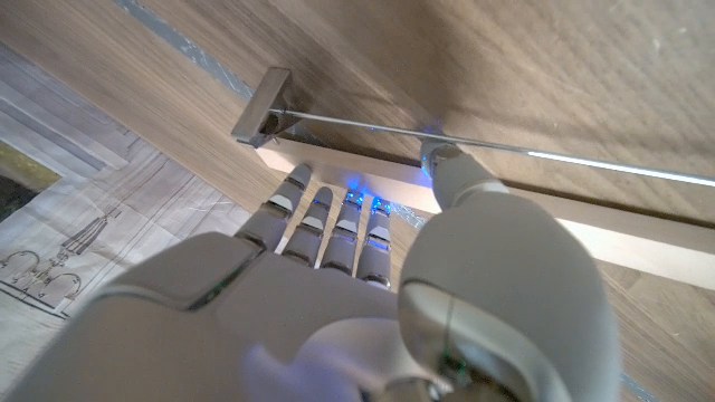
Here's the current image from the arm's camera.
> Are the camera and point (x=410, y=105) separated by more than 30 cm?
no
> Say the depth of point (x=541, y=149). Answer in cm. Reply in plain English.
That's 10.5 cm.
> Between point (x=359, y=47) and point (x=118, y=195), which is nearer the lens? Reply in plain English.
Pretty sure it's point (x=359, y=47).
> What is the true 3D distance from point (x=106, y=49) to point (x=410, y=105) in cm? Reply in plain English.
About 23.8 cm apart.
